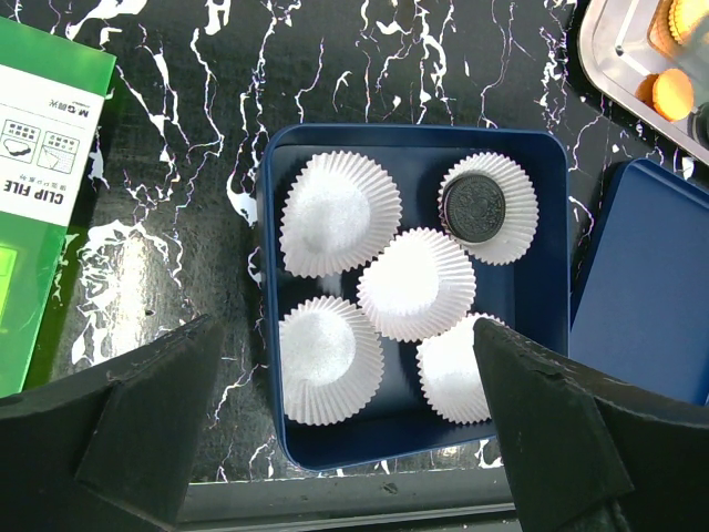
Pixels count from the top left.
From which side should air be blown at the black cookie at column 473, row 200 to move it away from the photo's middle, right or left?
left
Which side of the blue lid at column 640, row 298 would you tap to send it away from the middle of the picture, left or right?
left
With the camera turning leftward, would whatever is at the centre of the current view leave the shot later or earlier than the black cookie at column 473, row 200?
later
